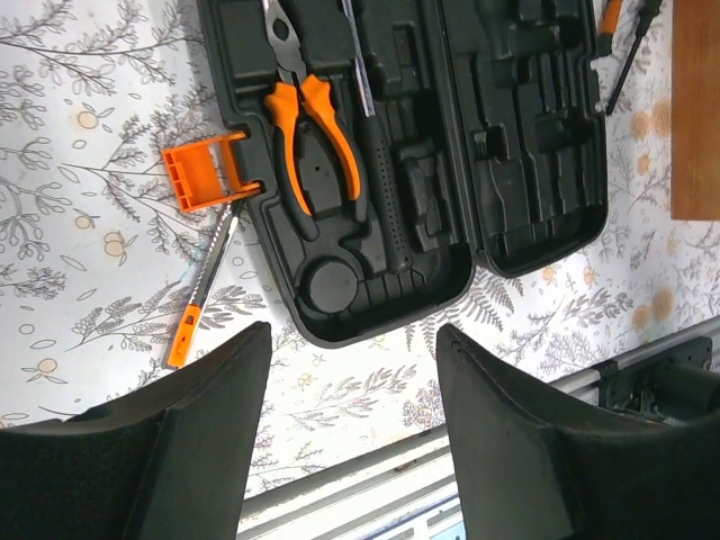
1. If the camera pans left, does the black-and-orange rubber-handled screwdriver located at (611, 17) leave the frame later or earlier than whatever is at the centre right now? Format: JSON
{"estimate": "earlier"}
2. If this photo were rotated 90 degrees counterclockwise, would the black-and-orange rubber-handled screwdriver located at (611, 17) end up nearer the top or bottom? Format: JSON
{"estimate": "top"}
